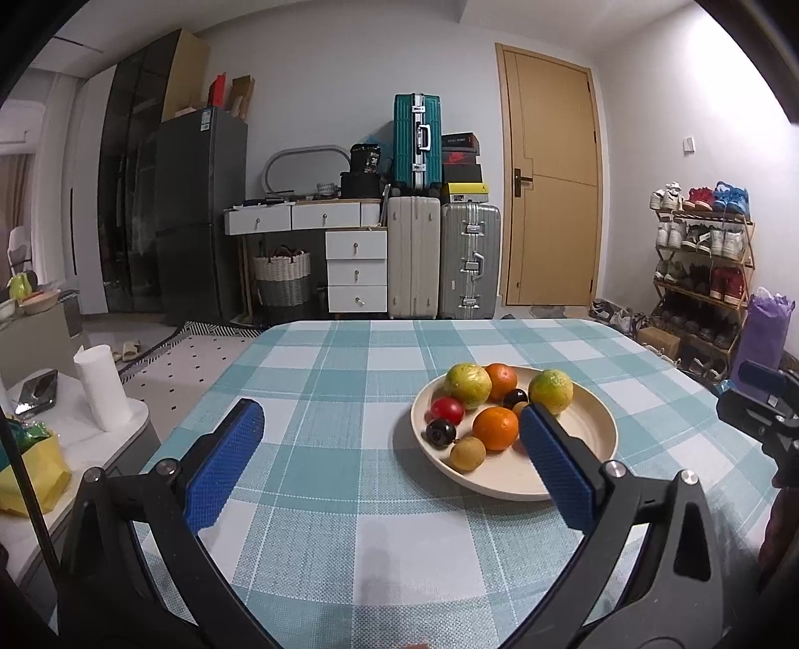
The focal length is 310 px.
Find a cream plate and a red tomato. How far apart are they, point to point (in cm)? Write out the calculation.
Cream plate: pixel (509, 476), depth ≈ 20.7 cm
Red tomato: pixel (448, 409), depth ≈ 26.6 cm
Offset in the image plane ≈ 6.1 cm
Depth offset = 26.6 − 20.7 = 5.9 cm
Distance = √(offset in the image plane² + depth offset²) = √(6.1² + 5.9²) = 8.5 cm
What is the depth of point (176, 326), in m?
1.760
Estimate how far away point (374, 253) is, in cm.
171.0
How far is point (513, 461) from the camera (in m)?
0.225
